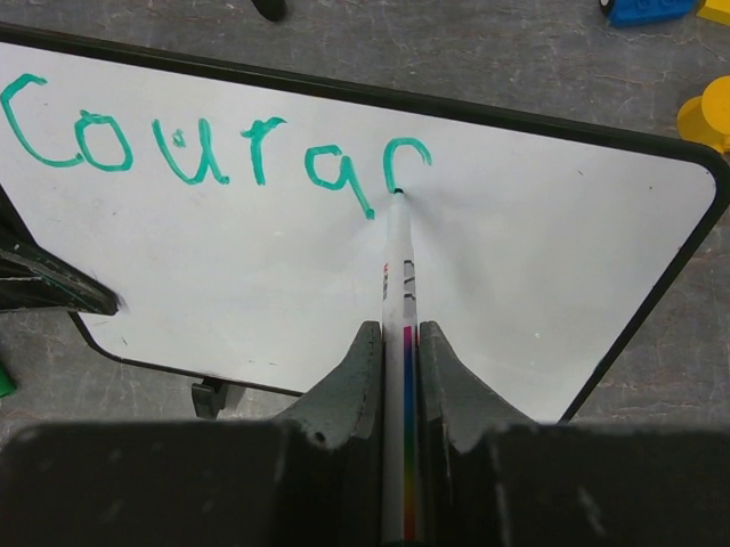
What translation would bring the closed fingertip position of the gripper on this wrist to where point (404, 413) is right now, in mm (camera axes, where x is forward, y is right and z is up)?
(-45, -4, -12)

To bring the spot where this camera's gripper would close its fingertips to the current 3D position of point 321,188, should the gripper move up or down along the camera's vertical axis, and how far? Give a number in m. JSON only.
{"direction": "up", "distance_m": 0.051}

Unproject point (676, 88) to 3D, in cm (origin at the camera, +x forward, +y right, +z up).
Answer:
(32.4, 21.8, 13.0)

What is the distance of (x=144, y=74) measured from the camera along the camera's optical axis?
17.6 cm

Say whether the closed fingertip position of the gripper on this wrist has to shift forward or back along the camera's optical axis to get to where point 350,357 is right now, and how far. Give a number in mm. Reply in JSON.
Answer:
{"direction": "back", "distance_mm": 35}

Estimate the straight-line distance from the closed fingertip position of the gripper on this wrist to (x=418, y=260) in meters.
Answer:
0.068

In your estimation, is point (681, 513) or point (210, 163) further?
point (210, 163)

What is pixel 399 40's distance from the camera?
1.149 ft

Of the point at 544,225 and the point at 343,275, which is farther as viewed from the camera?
the point at 343,275

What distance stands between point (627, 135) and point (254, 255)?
0.534 ft

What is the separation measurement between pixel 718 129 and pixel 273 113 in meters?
0.281

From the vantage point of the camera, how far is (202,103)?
0.588ft

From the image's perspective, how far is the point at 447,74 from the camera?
0.344 meters

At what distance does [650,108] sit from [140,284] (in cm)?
34.3

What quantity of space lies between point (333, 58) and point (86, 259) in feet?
0.691

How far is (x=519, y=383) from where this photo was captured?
0.255 m

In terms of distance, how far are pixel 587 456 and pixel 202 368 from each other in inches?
12.25

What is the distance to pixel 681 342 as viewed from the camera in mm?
312

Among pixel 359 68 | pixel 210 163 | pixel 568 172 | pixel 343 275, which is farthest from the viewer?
pixel 359 68

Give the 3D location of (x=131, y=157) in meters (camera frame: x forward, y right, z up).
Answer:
(0.205, -0.092, 0.046)

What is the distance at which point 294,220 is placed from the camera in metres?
0.213

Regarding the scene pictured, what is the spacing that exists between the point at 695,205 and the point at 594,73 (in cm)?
20.9

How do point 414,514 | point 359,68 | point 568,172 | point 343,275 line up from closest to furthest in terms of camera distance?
1. point 414,514
2. point 568,172
3. point 343,275
4. point 359,68

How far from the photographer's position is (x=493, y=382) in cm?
25.8

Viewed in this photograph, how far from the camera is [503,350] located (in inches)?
9.51

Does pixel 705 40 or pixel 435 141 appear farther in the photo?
pixel 705 40

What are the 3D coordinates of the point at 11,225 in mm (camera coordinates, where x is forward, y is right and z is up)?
(252, -169, 23)
